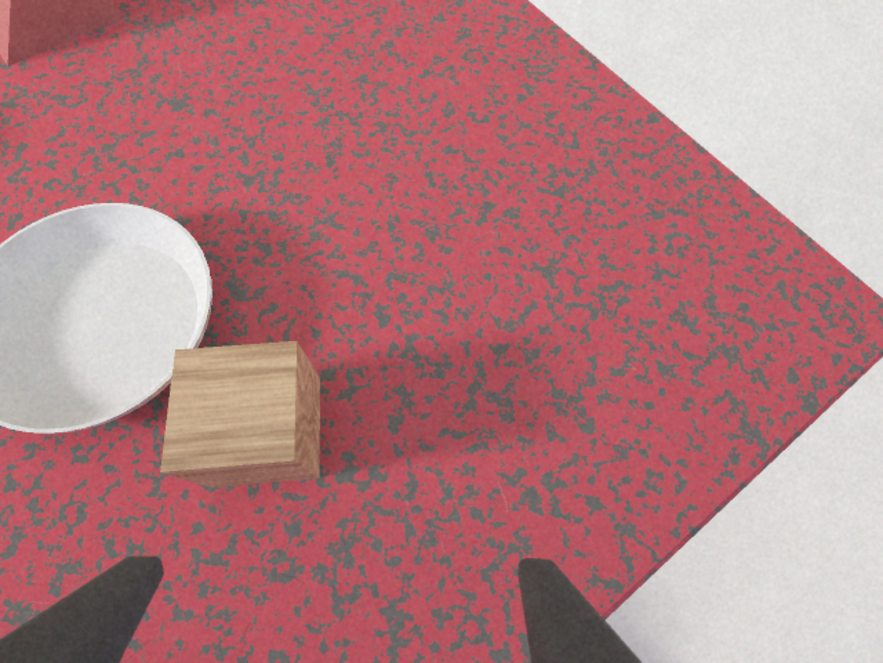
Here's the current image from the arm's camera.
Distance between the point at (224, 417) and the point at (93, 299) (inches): 3.5
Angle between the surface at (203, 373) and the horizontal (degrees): 0
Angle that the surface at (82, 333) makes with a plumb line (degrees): 90
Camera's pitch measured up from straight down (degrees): 23
